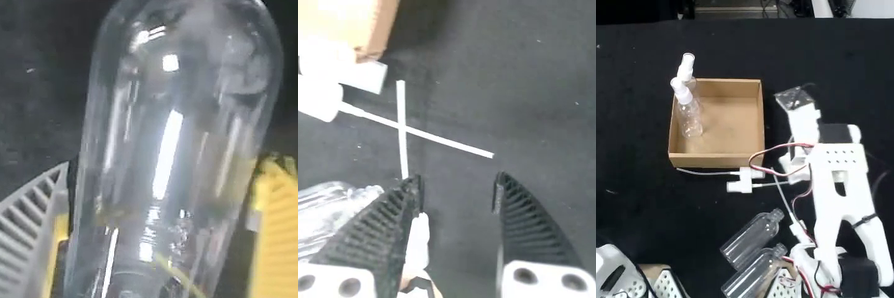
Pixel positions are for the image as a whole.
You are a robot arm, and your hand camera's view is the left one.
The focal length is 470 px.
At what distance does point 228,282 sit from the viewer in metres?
0.166

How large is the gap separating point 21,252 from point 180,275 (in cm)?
4.2

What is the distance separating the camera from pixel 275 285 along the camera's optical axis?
0.304 ft

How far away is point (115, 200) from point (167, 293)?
0.028m

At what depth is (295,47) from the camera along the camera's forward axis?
0.131 meters

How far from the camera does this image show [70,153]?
14.5cm

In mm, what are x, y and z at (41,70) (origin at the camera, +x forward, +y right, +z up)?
(132, -31, 22)

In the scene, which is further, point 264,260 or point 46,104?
point 46,104

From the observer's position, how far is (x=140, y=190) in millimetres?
114

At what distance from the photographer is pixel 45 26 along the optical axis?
0.126 meters

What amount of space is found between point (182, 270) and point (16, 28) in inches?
3.05

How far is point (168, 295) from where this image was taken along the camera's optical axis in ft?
0.403

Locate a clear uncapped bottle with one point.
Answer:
(181, 108)

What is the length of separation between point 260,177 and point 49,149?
0.063 metres

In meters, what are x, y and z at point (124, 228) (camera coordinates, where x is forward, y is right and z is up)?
(0.118, -0.006, -0.020)

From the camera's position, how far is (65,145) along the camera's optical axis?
0.144 meters
